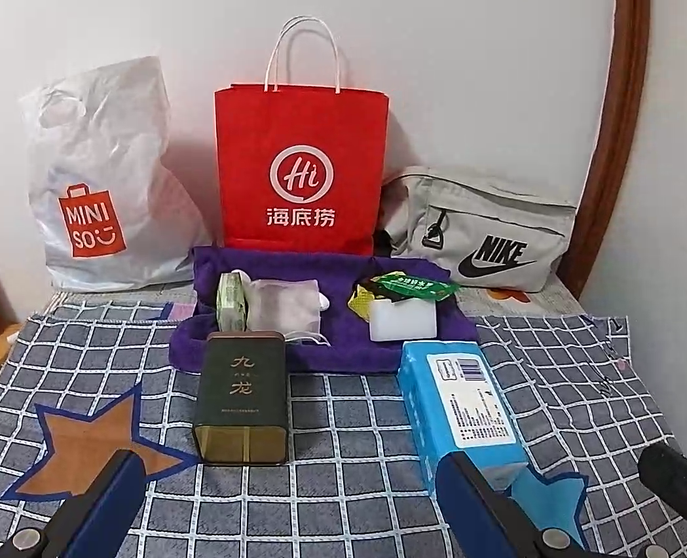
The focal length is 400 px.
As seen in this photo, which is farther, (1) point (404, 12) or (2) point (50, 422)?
(1) point (404, 12)

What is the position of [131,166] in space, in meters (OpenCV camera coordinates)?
(-0.245, -0.145, 0.422)

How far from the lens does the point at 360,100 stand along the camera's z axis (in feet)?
1.651

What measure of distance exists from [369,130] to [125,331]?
42.0 cm

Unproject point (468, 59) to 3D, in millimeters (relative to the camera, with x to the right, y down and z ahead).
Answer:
(223, -385, 599)

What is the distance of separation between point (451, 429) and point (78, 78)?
0.533 m

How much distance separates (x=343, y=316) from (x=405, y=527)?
29.2cm

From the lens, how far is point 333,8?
0.529 meters

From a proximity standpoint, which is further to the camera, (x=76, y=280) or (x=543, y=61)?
(x=543, y=61)

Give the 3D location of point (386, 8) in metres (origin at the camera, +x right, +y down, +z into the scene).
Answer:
(0.082, -0.439, 0.540)

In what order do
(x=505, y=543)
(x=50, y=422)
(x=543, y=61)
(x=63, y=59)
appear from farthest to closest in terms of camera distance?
(x=543, y=61) → (x=63, y=59) → (x=50, y=422) → (x=505, y=543)

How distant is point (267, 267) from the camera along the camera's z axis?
58.6 cm

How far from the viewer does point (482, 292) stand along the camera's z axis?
0.647m

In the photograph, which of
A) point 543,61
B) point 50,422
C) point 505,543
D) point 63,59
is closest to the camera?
point 505,543

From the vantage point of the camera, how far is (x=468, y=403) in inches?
13.93

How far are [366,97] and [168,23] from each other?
0.330m

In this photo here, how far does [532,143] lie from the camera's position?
2.272 ft

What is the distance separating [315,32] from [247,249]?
1.205ft

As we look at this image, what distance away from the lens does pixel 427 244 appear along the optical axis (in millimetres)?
619

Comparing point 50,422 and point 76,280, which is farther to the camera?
point 76,280

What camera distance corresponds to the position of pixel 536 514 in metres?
0.309

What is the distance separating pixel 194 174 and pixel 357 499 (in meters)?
0.556

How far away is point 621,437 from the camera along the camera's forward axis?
15.85 inches
